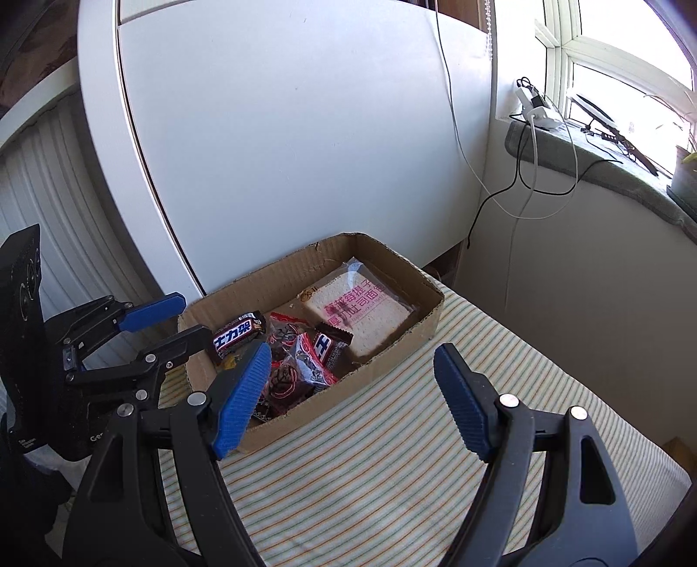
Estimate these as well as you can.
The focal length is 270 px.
The camera depth at the surface at column 324, row 418 is 23.6 cm.
Measured from the camera, the surface at column 549, row 191 is 41.0 cm away.
A string stretched from the surface at column 427, row 157 to the surface at column 482, row 148 would measure 20.5 cm.
The 3D distance between the surface at column 549, row 191 and the surface at column 398, row 447 comes to 52.5 cm.
Between the surface at column 400, row 203 and the surface at column 482, row 148, the greater distance from the camera belongs to the surface at column 482, row 148.
In this image, the depth of the surface at column 427, row 157 is roughly 40.8 cm.
